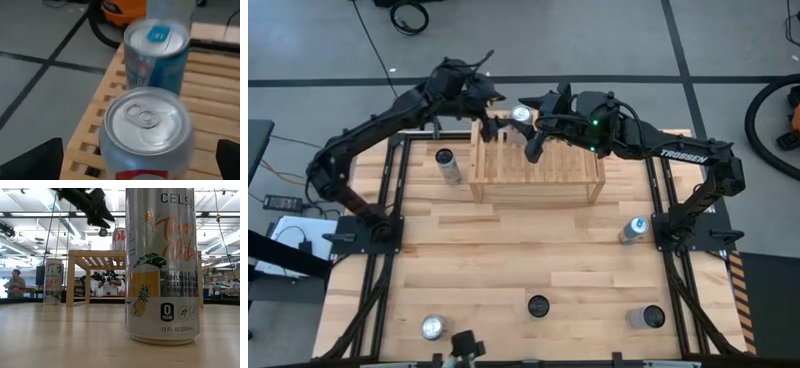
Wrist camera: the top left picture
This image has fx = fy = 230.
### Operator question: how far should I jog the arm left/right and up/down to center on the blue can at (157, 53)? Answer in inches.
0.5 inches right / 1.5 inches up.

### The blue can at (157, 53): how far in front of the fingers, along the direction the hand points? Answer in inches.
3.0 inches.

